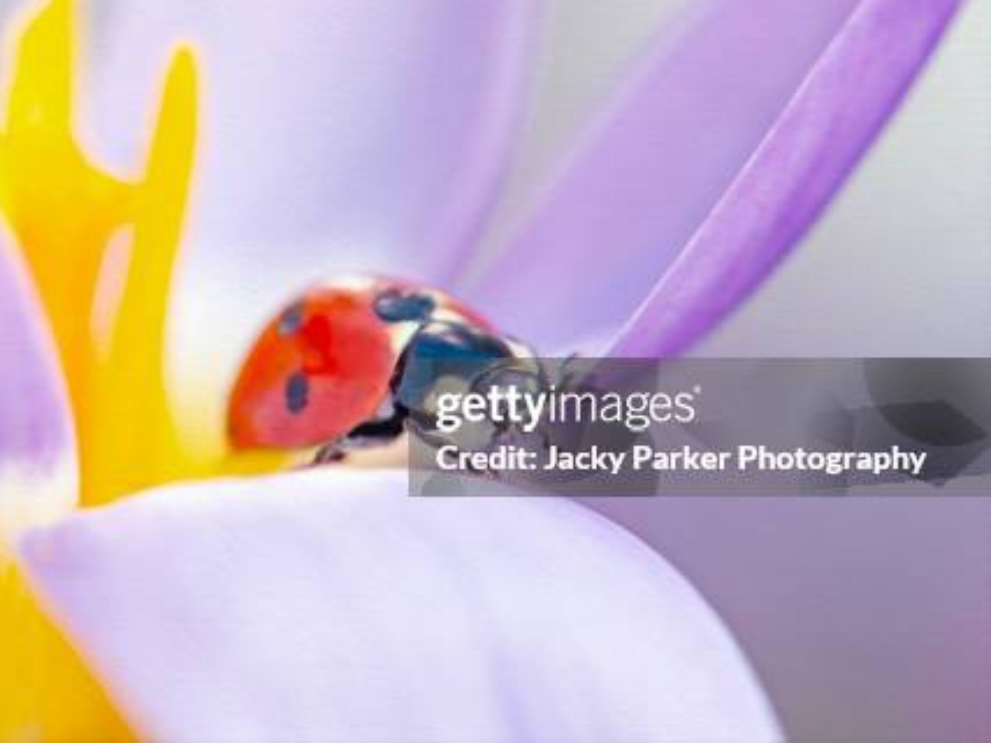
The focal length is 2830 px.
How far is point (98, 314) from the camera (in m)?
0.06
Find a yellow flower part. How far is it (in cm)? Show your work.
Pixel: (84, 235)
Edges: (19, 22), (168, 477)
Apparent size = √((168 − 19)² + (477 − 22)²) = 479 px
Real size ≈ 1.1 cm
Distance from the camera = focal length × real size ÷ apparent size = 2830 × 1.1 ÷ 479 = 6.5 cm
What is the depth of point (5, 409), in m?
0.06
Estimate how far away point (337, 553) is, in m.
0.05
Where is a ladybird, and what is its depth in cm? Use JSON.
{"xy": [360, 365], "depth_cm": 6.4}
